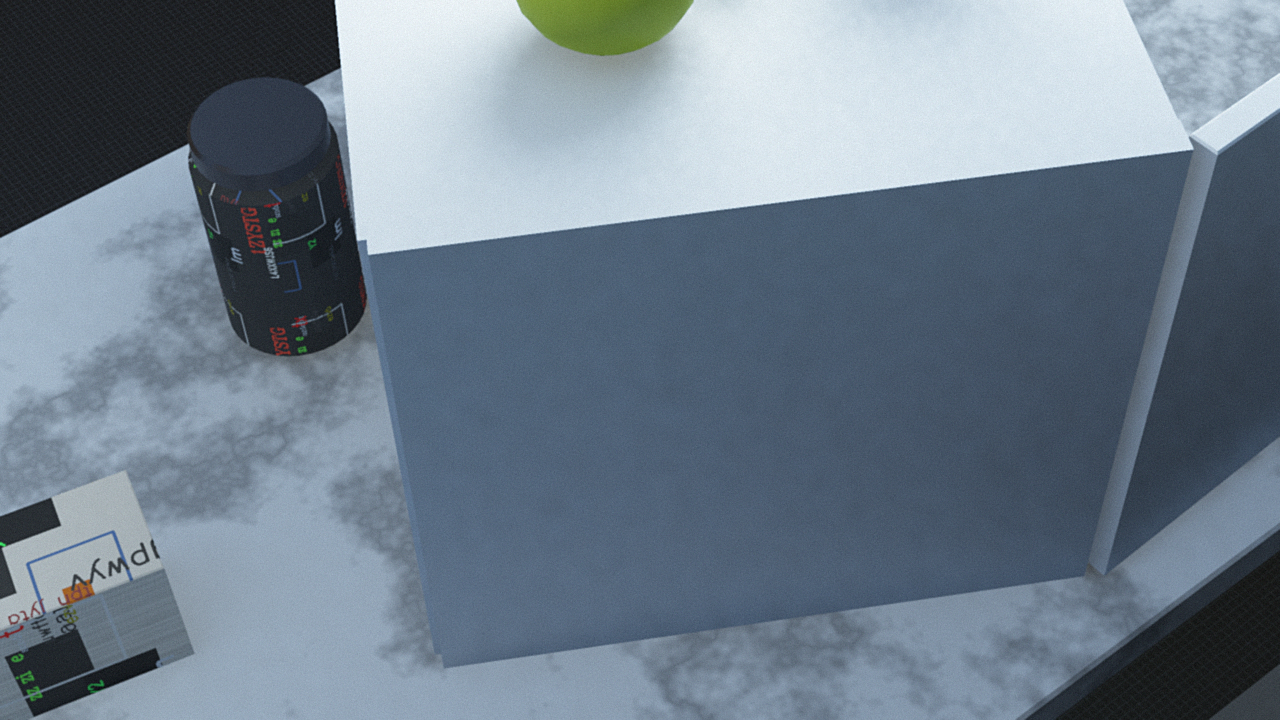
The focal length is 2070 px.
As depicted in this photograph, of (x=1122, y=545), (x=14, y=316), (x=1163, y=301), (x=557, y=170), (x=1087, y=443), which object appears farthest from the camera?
(x=14, y=316)

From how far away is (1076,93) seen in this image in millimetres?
806

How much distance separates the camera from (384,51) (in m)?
0.831

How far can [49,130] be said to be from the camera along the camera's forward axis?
258.4 centimetres

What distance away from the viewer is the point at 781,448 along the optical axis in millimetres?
890

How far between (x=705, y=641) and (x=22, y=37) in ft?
6.497

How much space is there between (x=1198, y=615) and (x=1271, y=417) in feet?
3.677

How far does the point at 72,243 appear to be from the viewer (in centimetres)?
116.5

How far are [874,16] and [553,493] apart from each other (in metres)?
0.242

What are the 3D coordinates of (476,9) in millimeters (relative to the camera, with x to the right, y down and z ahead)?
(-67, -143, 846)

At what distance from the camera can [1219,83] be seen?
1.227 m

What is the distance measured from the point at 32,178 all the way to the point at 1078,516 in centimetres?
185.2

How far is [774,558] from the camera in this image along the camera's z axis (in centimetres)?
95.4

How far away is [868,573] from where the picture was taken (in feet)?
3.203

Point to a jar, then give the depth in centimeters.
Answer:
(277, 215), 101.9 centimeters

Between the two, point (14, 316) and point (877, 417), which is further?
point (14, 316)

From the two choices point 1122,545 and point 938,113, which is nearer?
point 938,113

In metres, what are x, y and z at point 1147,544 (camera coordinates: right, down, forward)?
(0.250, 0.091, 1.019)
